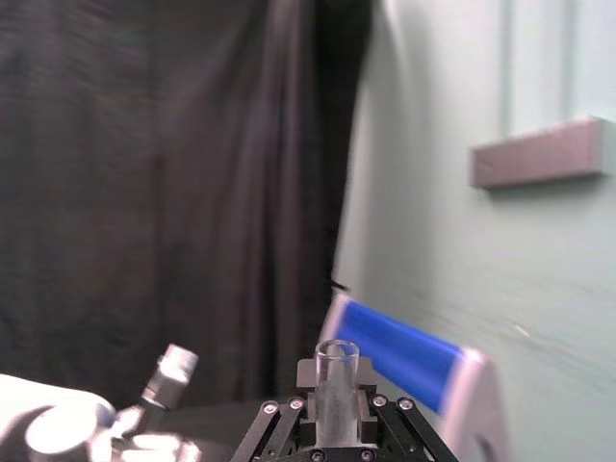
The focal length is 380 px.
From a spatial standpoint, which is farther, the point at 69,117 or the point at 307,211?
the point at 69,117

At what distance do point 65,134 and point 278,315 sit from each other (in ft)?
2.74

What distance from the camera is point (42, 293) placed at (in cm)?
113.2

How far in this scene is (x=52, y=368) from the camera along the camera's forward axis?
45.28 inches

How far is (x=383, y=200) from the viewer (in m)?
1.23

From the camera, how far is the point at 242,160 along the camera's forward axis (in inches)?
48.31

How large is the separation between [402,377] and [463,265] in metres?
0.52

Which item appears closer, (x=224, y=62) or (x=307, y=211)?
(x=307, y=211)

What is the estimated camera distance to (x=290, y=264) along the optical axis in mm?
982

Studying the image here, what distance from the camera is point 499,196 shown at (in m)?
0.79

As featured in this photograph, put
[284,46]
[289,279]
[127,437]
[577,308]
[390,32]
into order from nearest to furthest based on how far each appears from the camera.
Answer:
[127,437] → [577,308] → [289,279] → [284,46] → [390,32]

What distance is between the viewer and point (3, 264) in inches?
43.44

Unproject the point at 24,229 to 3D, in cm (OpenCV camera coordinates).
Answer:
(-85.1, -2.3, 111.2)

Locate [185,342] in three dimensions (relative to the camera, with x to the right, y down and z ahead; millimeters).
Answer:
(-413, 343, 1233)

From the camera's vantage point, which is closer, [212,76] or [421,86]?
[421,86]

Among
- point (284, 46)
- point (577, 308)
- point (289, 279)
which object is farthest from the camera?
point (284, 46)

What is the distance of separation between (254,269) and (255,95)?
565 mm

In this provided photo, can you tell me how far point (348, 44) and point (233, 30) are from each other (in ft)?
1.23

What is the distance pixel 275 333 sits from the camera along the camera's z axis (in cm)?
109.3

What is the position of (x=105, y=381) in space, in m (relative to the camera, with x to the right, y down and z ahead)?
(-0.652, 0.457, 1.187)

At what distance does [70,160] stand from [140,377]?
709 mm

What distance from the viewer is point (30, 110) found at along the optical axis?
1.10m

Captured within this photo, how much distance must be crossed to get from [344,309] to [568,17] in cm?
63.7
